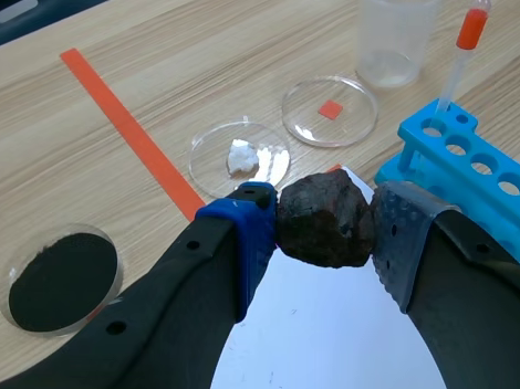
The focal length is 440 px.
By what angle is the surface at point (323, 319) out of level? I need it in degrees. 1
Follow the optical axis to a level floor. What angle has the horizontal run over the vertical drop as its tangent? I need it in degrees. 35
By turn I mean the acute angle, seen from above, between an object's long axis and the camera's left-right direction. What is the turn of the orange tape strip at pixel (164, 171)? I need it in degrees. 54
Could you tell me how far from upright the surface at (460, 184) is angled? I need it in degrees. 14
